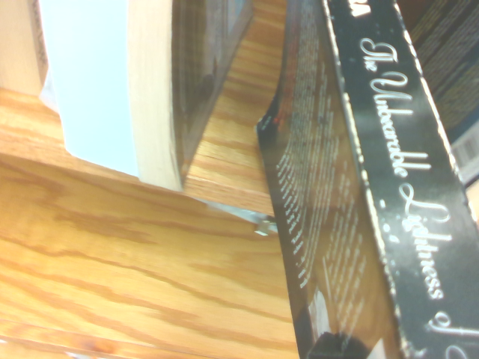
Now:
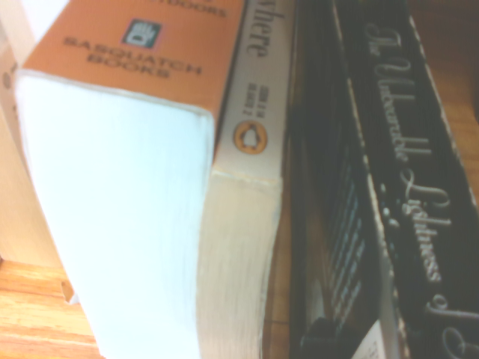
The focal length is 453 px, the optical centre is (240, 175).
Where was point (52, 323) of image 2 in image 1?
[31, 128]
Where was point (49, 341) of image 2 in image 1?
[28, 138]
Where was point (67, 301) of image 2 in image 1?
[44, 116]
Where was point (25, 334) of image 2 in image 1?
[11, 131]
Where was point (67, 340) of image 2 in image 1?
[41, 139]
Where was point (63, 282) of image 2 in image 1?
[41, 105]
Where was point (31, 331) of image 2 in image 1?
[15, 130]
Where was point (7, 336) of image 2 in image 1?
out of view
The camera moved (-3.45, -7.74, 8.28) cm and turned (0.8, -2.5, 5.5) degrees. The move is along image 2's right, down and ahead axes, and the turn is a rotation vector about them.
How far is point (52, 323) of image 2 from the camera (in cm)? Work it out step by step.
Same point in image 1: (31, 128)
Lens distortion: small
Corrected for the turn = (31, 128) rotated by (-0.8, 2.5, -5.5) degrees = (52, 154)
Shift in y = 154 - 323 = -169 px
Pixels from centre = 154 - 175 = -21 px
Depth = (focal length * move down - pixels from centre * move ahead) / shift = (453 * (-7.74) - (-21) * 8.28) / (-169) = (-3506.22 - (-173.88)) / (-169) = -3332.34 / (-169) = 19.7 cm
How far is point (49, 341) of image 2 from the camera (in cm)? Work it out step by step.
Same point in image 1: (28, 138)
Lens distortion: small
Corrected for the turn = (28, 138) rotated by (-0.8, 2.5, -5.5) degrees = (50, 164)
Shift in y = 164 - 341 = -177 px
Pixels from centre = 164 - 175 = -11 px
Depth = (focal length * move down - pixels from centre * move ahead) / shift = (453 * (-7.74) - (-11) * 8.28) / (-177) = (-3506.22 - (-91.08)) / (-177) = -3415.14 / (-177) = 19.3 cm
